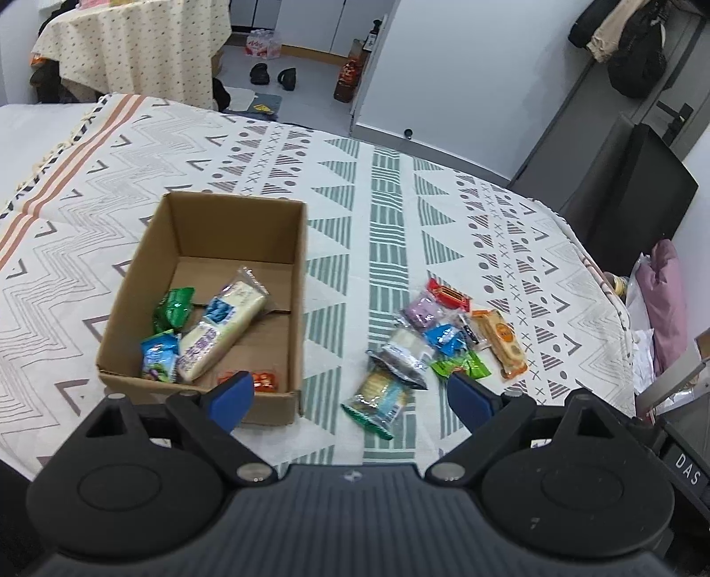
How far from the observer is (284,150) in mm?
536

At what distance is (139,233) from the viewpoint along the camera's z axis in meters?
0.358

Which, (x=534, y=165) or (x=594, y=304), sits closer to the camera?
(x=594, y=304)

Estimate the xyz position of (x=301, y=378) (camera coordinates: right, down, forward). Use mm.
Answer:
(-33, 54, 212)

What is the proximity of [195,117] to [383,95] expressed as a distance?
1.058m

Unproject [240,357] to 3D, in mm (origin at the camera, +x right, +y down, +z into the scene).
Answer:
(-107, 58, 300)

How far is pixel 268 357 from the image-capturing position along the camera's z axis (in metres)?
0.309

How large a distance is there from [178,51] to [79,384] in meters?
0.773

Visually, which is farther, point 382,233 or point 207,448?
point 382,233

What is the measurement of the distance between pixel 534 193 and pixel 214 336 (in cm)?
160.7

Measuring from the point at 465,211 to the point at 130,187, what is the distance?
1.858ft

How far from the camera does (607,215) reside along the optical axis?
600mm

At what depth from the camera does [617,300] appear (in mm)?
488

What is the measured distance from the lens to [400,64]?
1.172m

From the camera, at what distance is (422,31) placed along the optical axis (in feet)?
3.363

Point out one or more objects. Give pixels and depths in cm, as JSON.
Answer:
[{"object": "brown box", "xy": [212, 283], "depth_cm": 34.0}, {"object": "long white pack", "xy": [221, 330], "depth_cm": 27.9}]

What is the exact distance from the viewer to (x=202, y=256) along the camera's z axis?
35.6cm
